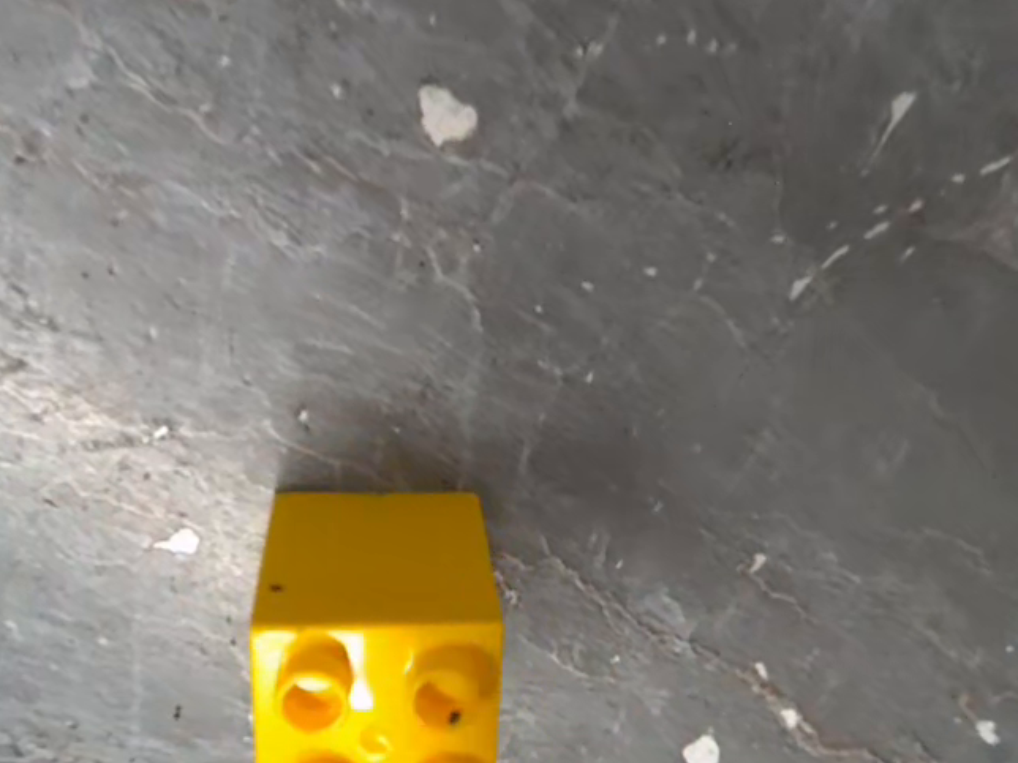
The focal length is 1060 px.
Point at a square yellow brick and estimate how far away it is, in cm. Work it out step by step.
Pixel: (375, 593)
Edge pixels: (252, 669), (498, 669)
Size in the image = 498 - 252 = 246 px
Physical size ≈ 3.1 cm
Distance from the camera = focal length * physical size / size in the image = 1060 * 3.1 / 246 = 13.4 cm
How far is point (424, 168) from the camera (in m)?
0.147
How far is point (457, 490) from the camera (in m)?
0.167
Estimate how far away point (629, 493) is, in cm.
17.1
